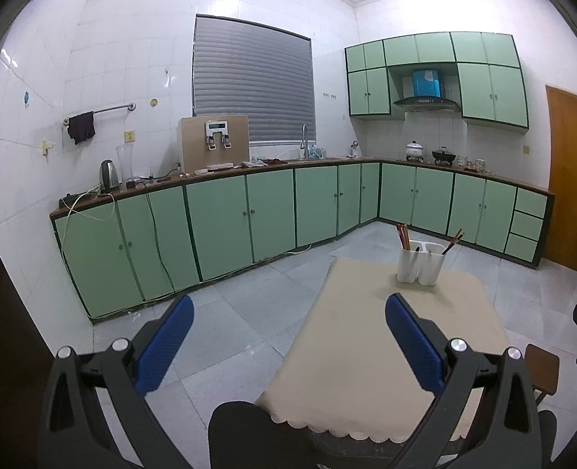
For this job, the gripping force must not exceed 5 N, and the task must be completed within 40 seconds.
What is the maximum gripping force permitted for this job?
The maximum permitted gripping force is 5 N.
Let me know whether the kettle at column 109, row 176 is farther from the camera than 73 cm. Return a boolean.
true
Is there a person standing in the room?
No, there is not.
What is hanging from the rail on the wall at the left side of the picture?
A dark cloth is hanging from the rail.
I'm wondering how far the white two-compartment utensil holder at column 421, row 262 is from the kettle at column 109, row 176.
~179 cm
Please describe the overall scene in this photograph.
The photograph shows a kitchen with green cabinets, a long brown countertop and white tiled walls. In the foreground, a table with a beige covering holds a white container of utensils. Blue-tipped gripper parts extend into the lower portion of the view.
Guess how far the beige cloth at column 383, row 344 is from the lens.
The beige cloth at column 383, row 344 sits about 46 cm away.
